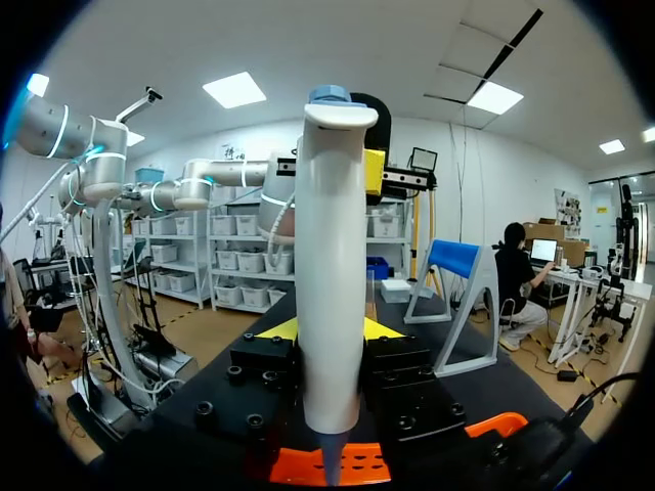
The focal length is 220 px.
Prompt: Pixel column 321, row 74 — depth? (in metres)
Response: 1.738 m

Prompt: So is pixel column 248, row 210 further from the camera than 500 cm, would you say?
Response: no

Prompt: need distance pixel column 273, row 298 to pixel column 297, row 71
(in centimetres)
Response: 246.2 cm

